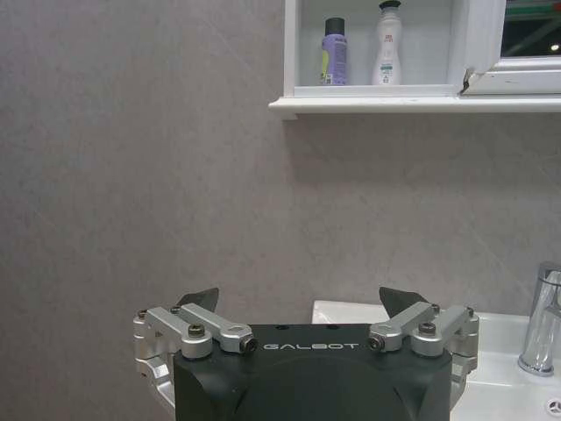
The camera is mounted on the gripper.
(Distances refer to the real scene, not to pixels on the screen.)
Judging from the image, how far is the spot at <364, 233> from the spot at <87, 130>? It comes to 646 mm.
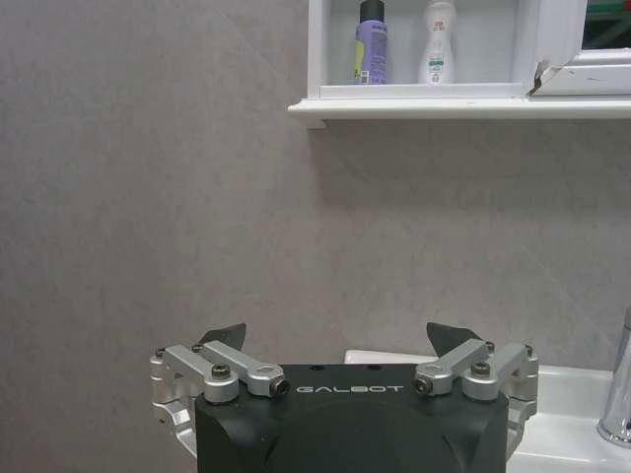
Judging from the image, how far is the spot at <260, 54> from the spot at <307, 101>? It comes to 185 mm.
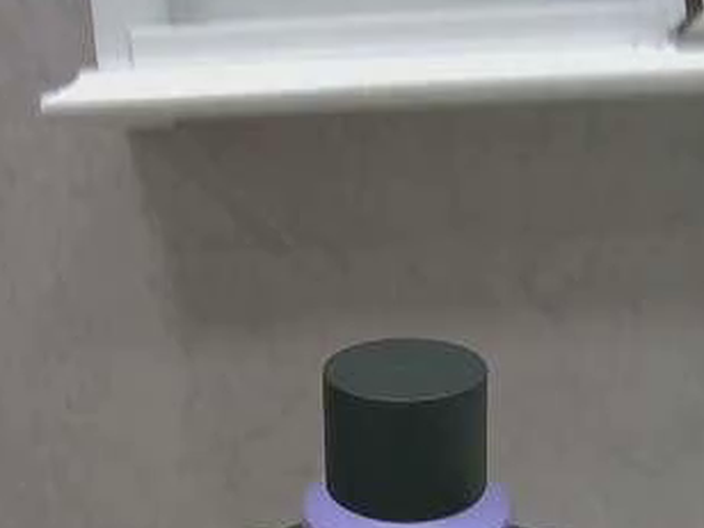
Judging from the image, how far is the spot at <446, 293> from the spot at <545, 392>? It comes to 88 mm.
